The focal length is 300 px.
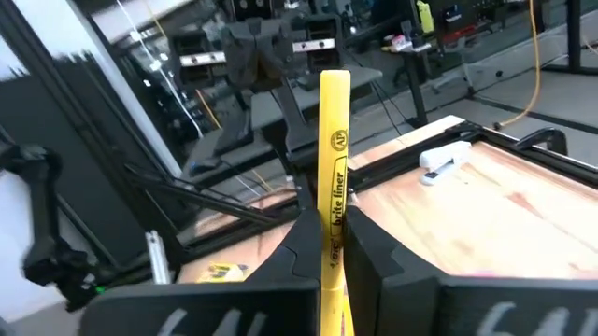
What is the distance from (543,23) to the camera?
345.8cm

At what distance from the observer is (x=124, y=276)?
2.301 ft

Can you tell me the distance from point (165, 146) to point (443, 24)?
2977 millimetres

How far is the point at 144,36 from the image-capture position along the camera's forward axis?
321.2 centimetres

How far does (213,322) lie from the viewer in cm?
3.5

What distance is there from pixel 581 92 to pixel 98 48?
4.361 m

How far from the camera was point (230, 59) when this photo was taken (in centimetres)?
32.4

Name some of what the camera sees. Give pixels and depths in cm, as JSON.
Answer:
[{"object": "yellow highlighter", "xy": [334, 201], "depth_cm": 9.5}]

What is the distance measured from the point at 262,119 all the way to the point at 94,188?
2371 mm

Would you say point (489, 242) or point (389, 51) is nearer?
point (489, 242)

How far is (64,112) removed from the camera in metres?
0.528

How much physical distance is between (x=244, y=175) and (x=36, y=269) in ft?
1.901

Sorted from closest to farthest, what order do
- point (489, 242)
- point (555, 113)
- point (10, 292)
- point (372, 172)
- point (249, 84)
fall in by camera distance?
point (249, 84) → point (489, 242) → point (372, 172) → point (555, 113) → point (10, 292)

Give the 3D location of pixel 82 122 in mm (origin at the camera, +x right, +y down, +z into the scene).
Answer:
(-399, -82, 536)

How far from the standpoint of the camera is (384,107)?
3523mm

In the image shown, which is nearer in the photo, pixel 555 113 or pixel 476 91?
pixel 555 113

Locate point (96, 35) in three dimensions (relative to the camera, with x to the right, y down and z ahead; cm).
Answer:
(-212.9, -135.8, 304.7)

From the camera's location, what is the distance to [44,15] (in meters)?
2.685
